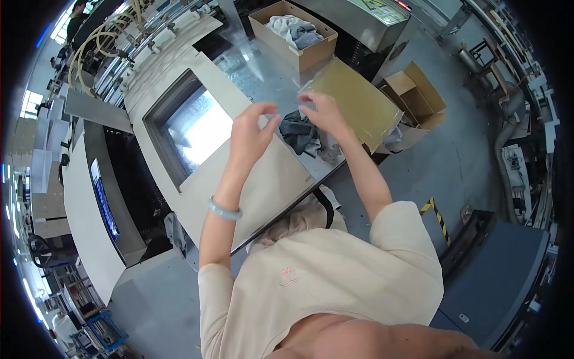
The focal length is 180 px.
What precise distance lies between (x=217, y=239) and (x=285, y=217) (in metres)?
0.253

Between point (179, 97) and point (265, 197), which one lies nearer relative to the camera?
point (265, 197)

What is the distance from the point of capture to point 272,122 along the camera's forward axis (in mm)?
314

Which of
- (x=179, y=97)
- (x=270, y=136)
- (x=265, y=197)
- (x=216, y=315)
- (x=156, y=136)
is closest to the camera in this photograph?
(x=216, y=315)

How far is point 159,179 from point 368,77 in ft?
2.610

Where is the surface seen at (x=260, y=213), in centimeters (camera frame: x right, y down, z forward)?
(-6.1, 7.4, 43.5)

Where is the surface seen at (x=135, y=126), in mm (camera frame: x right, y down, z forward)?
(-515, -194, 455)

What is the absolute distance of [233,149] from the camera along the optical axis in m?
0.297

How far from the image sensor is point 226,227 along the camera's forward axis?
32.2 cm

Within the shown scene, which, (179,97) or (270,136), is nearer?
(270,136)

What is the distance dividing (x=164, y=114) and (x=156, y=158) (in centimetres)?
24.4

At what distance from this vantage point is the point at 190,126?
530 mm

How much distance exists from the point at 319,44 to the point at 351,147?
33.3cm

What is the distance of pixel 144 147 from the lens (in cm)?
44.9

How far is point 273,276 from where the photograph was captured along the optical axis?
26.4 centimetres

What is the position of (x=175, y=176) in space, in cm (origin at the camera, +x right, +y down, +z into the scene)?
(-32.6, -1.7, 47.7)

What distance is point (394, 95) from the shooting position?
720 mm

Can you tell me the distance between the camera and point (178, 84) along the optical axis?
48.1 cm

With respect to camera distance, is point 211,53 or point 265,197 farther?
point 211,53

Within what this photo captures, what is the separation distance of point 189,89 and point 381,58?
69.4 cm

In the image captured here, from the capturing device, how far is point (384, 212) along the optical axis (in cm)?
32.4

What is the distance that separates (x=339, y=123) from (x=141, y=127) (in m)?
0.601

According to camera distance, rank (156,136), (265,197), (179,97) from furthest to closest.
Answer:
(179,97), (156,136), (265,197)
